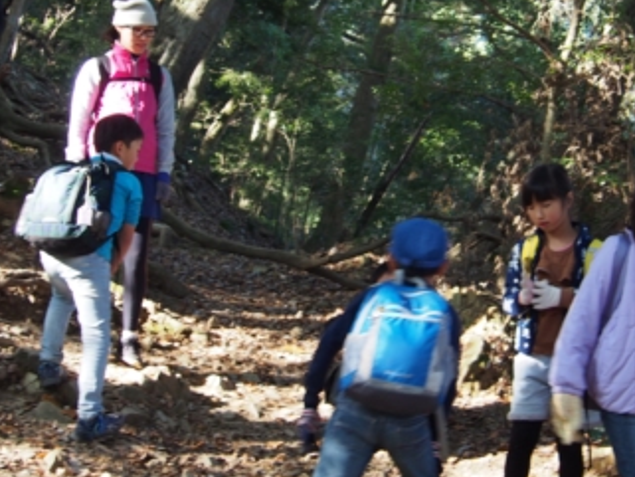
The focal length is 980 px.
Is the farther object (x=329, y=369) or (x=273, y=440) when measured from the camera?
(x=273, y=440)

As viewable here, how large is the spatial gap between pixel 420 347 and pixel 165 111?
3.16 meters

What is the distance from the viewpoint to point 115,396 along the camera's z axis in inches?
220

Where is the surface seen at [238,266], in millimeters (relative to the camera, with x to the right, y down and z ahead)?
(-831, 290, 10515)

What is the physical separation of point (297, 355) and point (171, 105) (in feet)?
8.26

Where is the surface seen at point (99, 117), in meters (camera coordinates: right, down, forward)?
(-1.24, -0.69, 5.70)

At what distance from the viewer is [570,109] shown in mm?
6307

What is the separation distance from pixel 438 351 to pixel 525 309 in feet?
3.78

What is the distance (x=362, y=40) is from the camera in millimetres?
21290

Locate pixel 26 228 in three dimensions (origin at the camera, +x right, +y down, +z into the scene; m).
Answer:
(-1.36, -0.05, 4.71)

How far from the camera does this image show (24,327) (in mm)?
6206

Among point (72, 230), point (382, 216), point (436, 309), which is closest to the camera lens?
point (436, 309)

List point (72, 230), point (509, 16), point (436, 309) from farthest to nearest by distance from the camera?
point (509, 16) > point (72, 230) > point (436, 309)

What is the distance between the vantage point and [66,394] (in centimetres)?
536

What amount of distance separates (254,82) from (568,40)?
1535cm

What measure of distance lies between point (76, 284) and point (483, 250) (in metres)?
4.57

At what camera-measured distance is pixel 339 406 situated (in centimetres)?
348

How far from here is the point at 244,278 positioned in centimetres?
1011

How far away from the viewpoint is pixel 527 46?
26.4ft

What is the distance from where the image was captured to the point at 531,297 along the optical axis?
4347 millimetres

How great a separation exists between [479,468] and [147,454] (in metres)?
1.90

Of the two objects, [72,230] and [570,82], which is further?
[570,82]

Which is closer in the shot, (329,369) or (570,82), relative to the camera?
(329,369)
